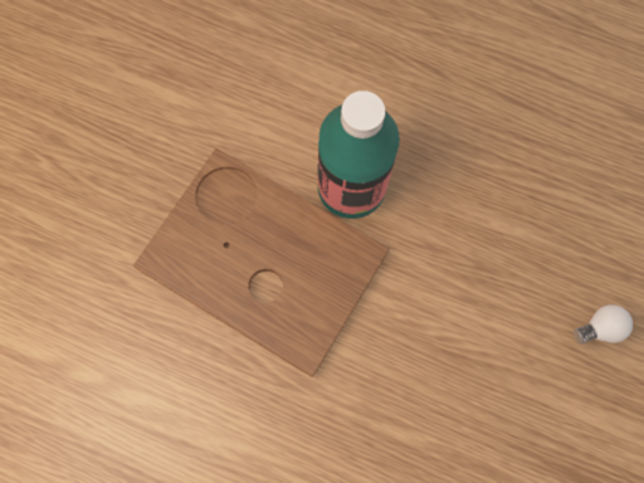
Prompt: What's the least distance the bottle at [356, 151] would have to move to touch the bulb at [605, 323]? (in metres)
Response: 0.193

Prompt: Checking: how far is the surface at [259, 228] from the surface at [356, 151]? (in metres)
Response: 0.138

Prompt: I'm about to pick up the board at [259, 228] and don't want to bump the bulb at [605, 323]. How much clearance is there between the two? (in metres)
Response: 0.166

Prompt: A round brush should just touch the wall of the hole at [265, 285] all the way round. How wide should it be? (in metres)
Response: 0.029

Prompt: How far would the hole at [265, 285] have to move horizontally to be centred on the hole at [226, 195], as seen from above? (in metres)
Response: 0.088

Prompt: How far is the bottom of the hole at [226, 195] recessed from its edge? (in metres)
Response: 0.005

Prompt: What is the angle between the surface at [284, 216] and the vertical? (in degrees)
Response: 90

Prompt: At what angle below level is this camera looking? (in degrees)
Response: 74

